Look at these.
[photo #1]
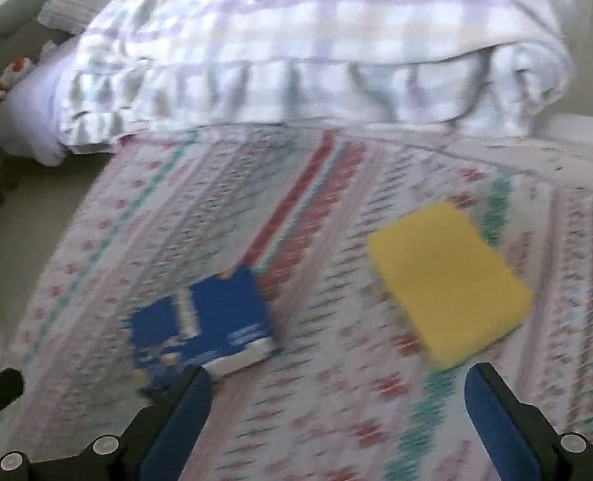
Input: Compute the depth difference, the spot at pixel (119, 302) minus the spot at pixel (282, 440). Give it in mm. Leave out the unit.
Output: 95
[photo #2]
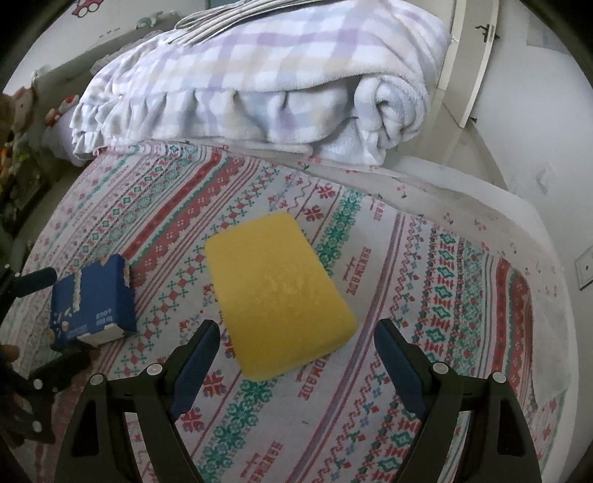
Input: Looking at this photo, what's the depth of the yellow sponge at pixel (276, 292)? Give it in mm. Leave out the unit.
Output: 111
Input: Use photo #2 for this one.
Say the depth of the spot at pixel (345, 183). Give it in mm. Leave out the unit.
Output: 197
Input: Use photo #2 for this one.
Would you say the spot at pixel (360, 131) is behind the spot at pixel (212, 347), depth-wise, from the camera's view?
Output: yes
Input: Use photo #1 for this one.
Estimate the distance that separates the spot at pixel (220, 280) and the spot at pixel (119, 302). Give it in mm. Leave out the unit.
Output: 110
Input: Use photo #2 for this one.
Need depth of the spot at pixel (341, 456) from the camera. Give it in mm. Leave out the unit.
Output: 91
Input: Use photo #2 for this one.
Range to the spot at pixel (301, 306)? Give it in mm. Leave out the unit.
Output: 108
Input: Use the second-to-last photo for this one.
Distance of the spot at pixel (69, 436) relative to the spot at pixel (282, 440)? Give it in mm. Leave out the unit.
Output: 168
